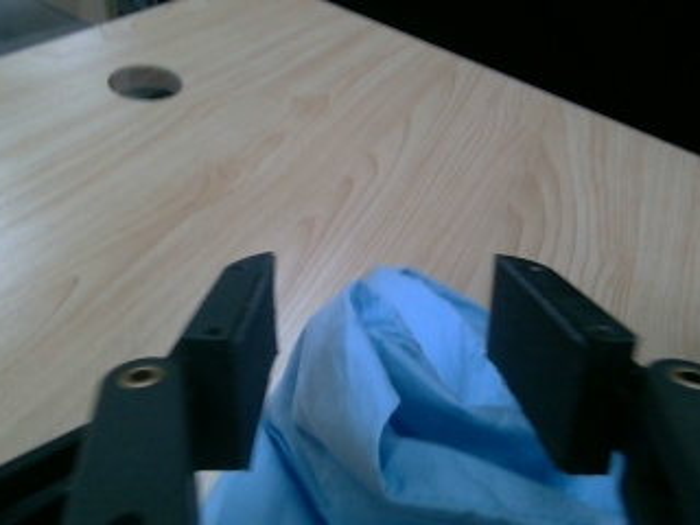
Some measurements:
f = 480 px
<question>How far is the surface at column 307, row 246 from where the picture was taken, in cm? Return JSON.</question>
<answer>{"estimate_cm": 25.6}</answer>
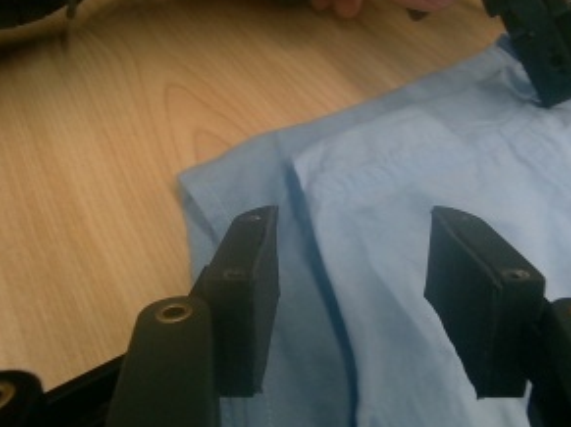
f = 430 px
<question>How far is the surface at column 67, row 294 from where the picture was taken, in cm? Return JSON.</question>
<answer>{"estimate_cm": 12.1}</answer>
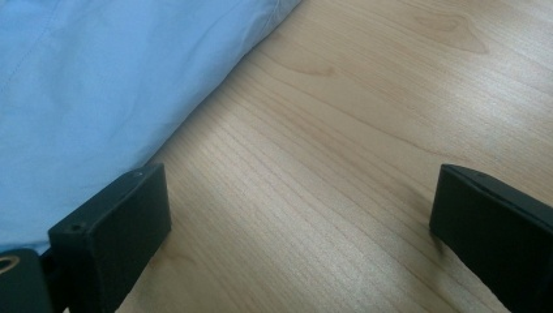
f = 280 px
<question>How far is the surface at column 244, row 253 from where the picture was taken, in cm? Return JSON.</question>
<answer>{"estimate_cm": 9.3}</answer>
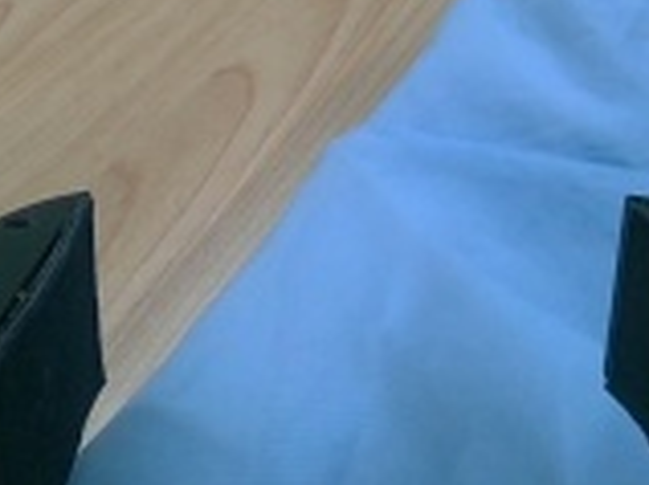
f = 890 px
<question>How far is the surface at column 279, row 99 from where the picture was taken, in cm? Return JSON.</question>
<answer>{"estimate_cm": 21.6}</answer>
